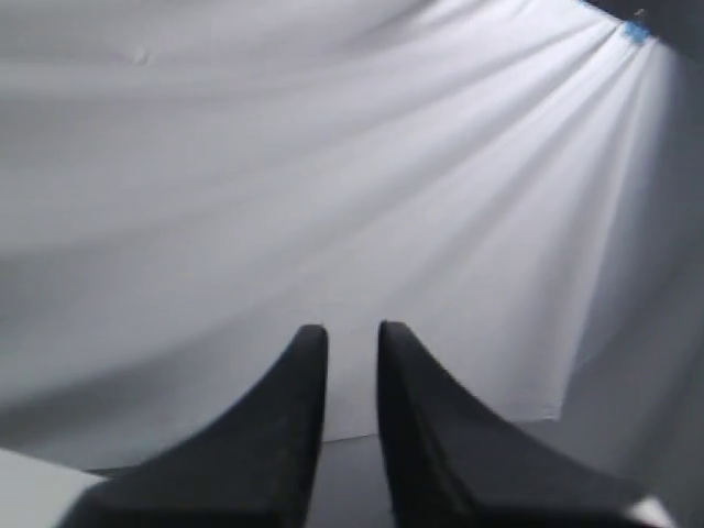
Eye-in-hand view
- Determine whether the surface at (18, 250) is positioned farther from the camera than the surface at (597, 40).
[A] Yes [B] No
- B
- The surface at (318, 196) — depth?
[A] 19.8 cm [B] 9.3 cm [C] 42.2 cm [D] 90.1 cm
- D
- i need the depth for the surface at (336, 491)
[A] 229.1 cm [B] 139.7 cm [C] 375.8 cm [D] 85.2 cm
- D
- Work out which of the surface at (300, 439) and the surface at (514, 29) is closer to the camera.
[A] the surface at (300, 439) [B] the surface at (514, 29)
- A
